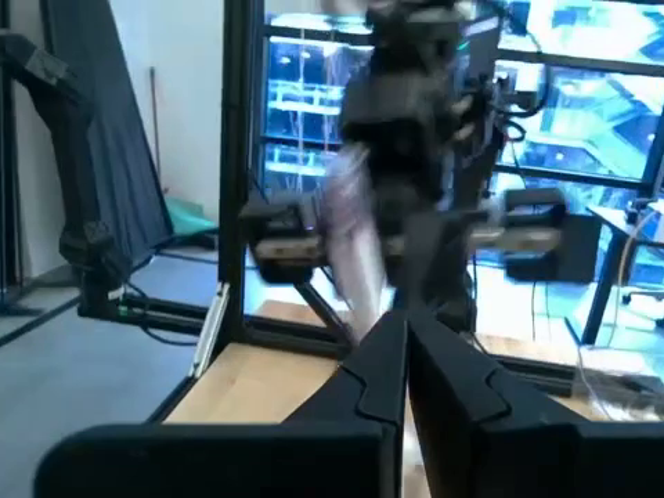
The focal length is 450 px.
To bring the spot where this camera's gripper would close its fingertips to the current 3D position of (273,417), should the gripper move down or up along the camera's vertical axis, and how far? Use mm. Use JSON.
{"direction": "down", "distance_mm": 207}

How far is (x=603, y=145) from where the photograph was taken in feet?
10.795

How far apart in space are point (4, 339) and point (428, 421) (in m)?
2.622

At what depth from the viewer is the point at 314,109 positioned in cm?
357.3

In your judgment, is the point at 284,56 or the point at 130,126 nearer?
the point at 130,126

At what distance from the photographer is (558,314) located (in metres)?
2.914

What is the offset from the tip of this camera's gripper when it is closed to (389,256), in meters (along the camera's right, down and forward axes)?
(0.009, -0.015, 0.111)

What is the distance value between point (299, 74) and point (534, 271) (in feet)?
11.689

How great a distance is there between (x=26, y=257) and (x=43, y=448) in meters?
1.451

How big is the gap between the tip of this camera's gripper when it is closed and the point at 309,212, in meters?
0.165

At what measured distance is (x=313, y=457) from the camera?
35 millimetres

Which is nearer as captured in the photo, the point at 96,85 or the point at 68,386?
the point at 68,386

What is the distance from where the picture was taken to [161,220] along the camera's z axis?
3.414 meters

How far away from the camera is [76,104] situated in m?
0.703

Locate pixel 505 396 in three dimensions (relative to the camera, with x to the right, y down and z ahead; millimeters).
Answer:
(25, 21, 61)

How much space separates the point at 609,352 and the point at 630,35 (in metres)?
3.280

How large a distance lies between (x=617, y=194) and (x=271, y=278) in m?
3.888

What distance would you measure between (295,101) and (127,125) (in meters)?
1.246

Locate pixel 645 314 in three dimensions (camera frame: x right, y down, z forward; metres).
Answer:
(2.255, 0.473, 3.026)

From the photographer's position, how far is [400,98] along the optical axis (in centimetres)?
22.5

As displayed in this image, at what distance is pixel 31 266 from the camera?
8.803 feet

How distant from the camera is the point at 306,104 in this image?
11.716 feet

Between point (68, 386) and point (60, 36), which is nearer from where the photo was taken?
point (68, 386)

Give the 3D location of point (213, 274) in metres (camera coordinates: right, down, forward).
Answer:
(-0.796, 0.174, 3.124)

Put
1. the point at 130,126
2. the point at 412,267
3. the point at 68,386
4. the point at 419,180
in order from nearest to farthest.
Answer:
the point at 412,267 < the point at 419,180 < the point at 68,386 < the point at 130,126

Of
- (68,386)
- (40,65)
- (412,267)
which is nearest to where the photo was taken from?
(412,267)

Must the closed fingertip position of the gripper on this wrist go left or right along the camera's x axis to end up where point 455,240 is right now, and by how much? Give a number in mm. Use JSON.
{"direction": "right", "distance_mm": 48}
